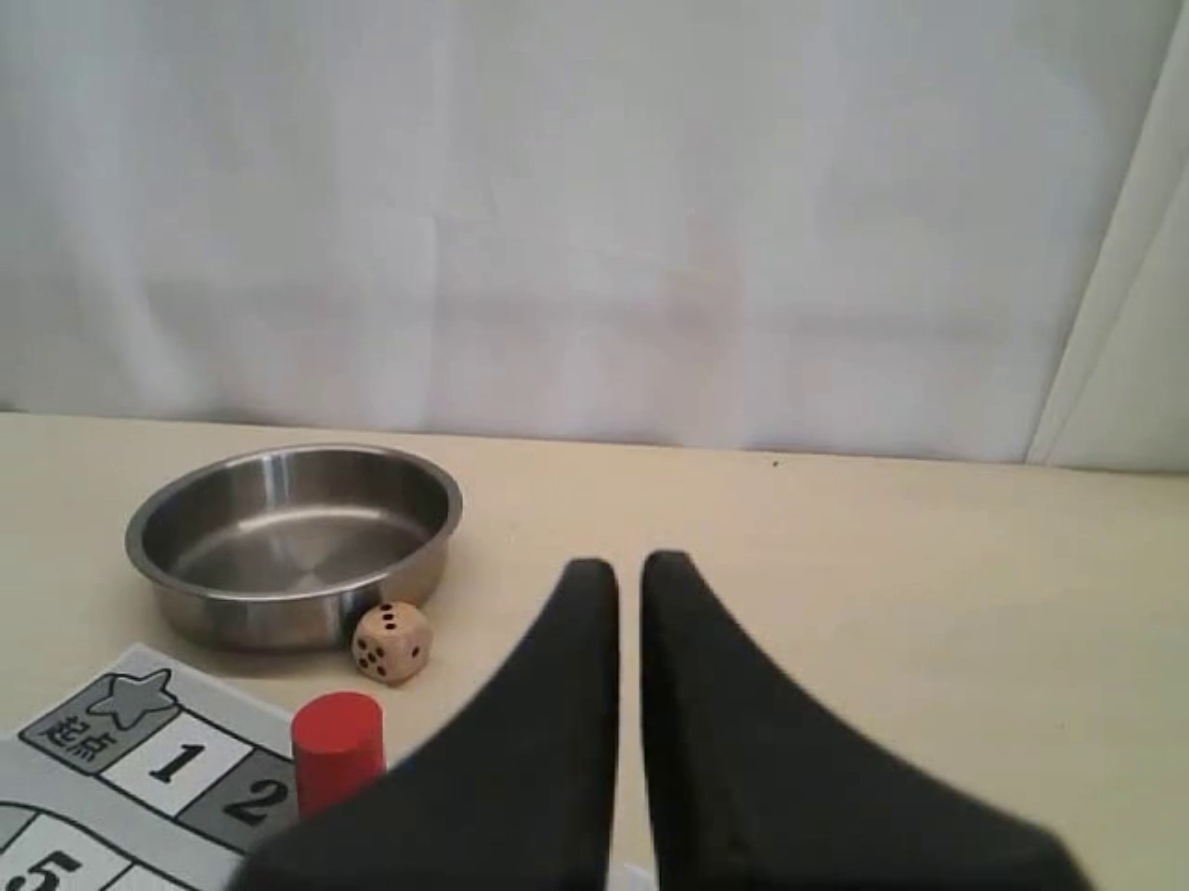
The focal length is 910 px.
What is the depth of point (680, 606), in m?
0.10
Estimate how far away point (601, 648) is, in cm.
9.1
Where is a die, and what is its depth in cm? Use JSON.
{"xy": [394, 635], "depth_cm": 44.3}
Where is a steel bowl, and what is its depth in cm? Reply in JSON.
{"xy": [266, 548], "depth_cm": 56.2}
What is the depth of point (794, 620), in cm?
51.6
